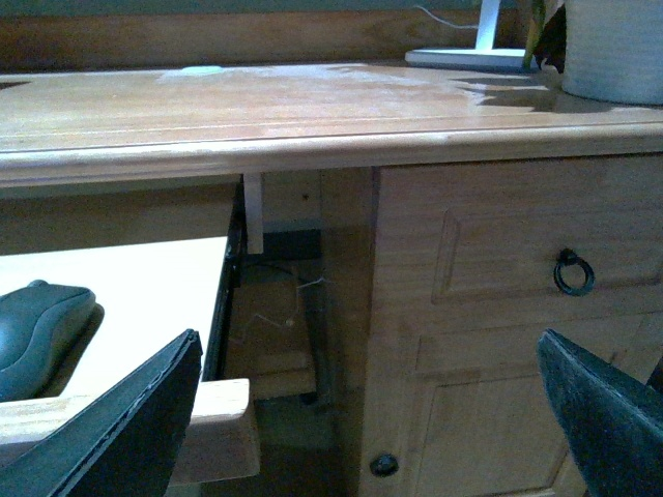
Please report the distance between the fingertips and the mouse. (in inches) 7.4 inches
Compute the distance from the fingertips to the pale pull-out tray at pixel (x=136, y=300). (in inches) 8.4 inches
